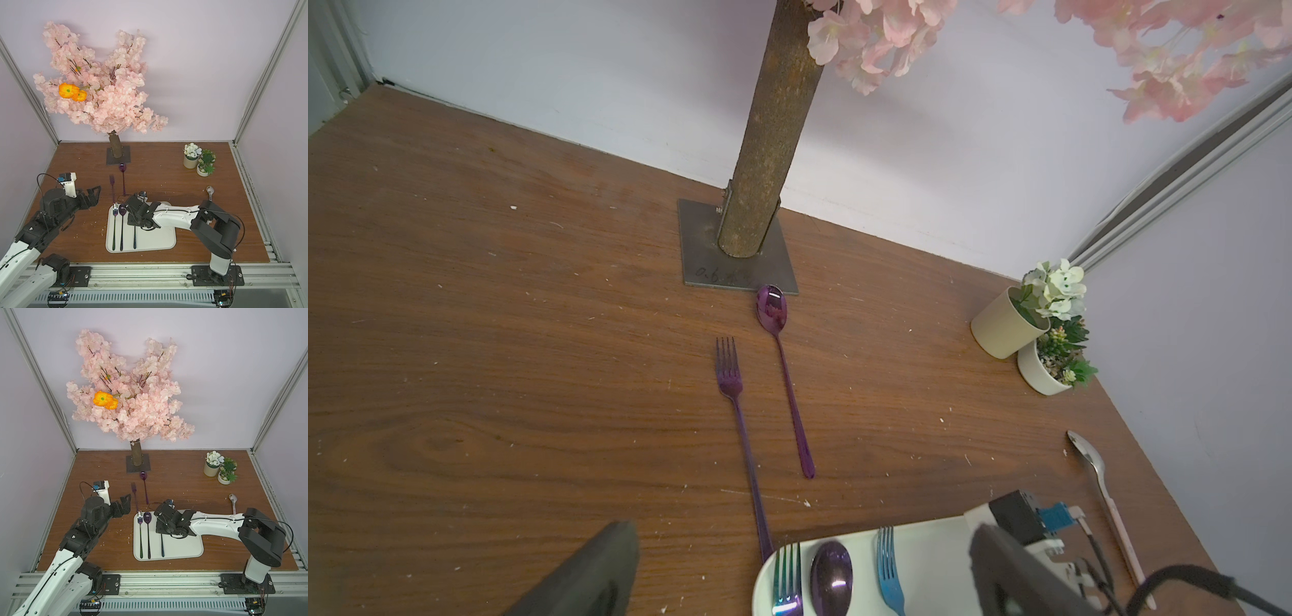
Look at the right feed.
the loose fork at (734, 393) sideways correction: 7 centimetres left
the loose fork at (734, 393) depth: 36 centimetres
